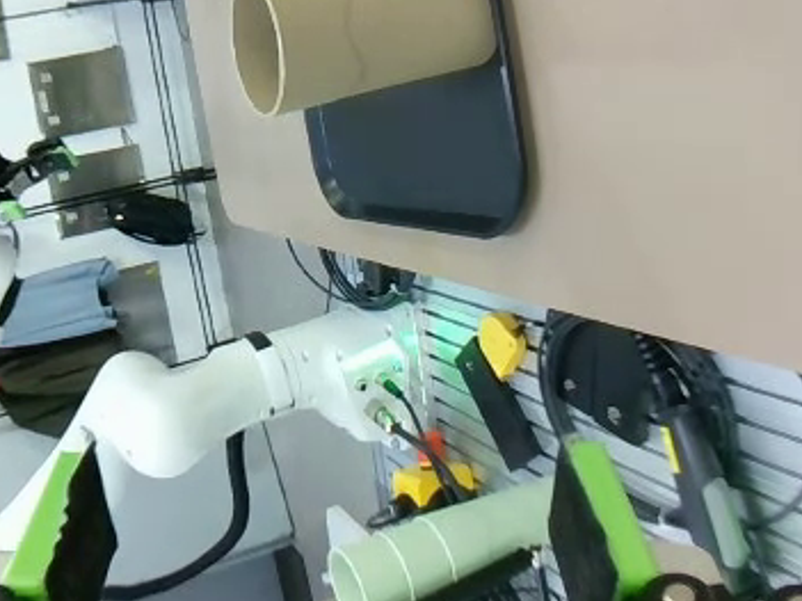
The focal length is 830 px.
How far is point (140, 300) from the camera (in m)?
4.453
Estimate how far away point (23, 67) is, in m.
4.124
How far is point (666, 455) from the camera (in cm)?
65.9
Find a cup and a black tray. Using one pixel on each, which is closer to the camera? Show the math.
Cup: at (321, 39), depth: about 45.9 cm
Black tray: at (428, 154), depth: about 64.4 cm
Compare the depths: 45.9 < 64.4
Closer to the camera: cup
